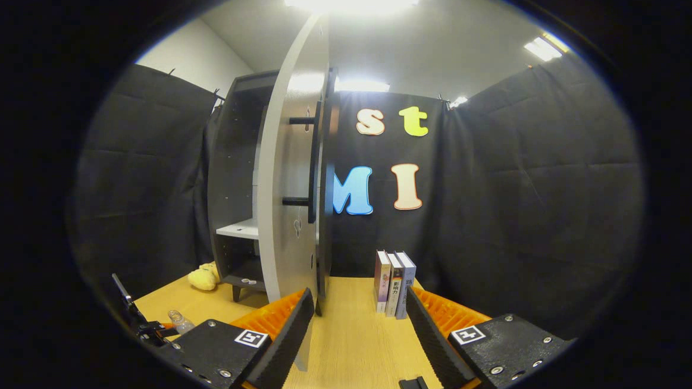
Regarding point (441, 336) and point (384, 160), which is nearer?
point (441, 336)

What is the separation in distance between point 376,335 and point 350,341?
0.075 metres

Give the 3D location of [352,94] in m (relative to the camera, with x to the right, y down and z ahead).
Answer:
(0.031, -0.715, 1.050)

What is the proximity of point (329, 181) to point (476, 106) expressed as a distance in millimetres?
907

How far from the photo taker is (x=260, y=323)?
0.080 meters

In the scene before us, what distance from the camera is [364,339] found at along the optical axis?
0.361 m

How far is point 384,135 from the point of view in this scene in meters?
1.019

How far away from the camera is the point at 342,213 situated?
976mm

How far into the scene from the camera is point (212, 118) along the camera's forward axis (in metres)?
0.537

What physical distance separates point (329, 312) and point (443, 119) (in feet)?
4.241

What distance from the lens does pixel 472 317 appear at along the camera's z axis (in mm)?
70

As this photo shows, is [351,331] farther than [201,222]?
No

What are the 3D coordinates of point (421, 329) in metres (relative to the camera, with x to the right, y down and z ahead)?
(0.048, 0.099, 0.087)

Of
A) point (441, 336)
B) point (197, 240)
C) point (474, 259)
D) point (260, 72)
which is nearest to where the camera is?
point (441, 336)

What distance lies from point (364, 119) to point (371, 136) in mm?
136

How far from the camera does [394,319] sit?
1.450 feet

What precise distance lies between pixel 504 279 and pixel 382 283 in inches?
19.13

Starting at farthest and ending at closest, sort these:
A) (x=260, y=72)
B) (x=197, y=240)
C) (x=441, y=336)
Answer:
1. (x=197, y=240)
2. (x=260, y=72)
3. (x=441, y=336)

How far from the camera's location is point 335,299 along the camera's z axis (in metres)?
0.585

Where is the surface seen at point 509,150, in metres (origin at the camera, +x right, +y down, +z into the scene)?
(0.647, -0.218, 0.537)

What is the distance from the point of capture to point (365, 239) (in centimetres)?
96.5

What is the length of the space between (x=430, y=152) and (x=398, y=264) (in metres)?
0.808

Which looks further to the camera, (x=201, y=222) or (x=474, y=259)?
(x=201, y=222)
